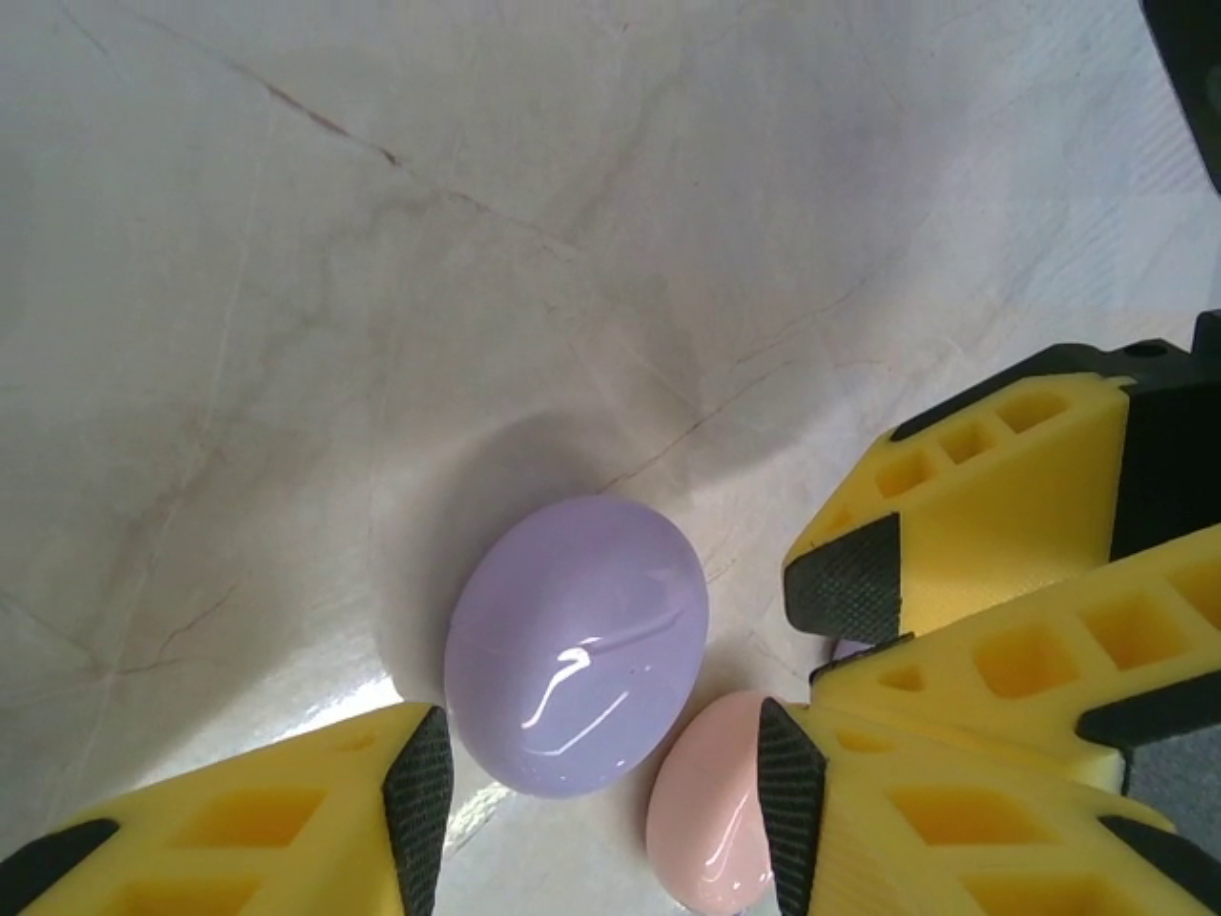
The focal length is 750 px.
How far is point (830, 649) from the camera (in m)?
0.212
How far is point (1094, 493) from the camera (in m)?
0.123
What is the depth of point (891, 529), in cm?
12.6
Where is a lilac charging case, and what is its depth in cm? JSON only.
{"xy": [579, 628], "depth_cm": 11.0}
